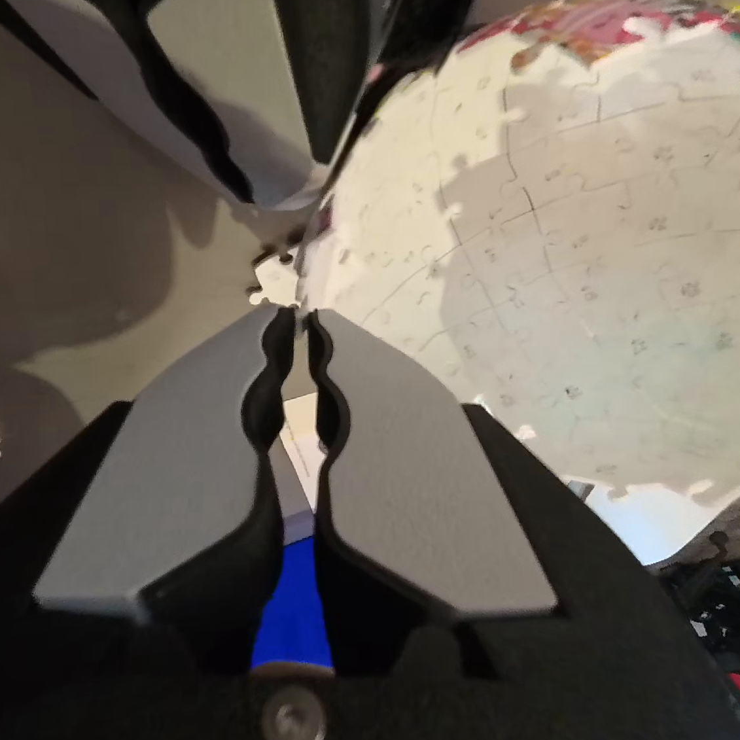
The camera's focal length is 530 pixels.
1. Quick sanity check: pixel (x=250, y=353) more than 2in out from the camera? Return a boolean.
True
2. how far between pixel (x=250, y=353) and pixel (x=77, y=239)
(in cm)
Approximately 11.2cm.
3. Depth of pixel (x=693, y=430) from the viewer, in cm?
Approximately 16.7cm.
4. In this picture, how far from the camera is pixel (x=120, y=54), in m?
Approximately 0.090m.
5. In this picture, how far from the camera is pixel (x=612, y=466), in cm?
Approximately 18.0cm.
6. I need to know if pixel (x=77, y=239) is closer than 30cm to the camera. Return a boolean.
True
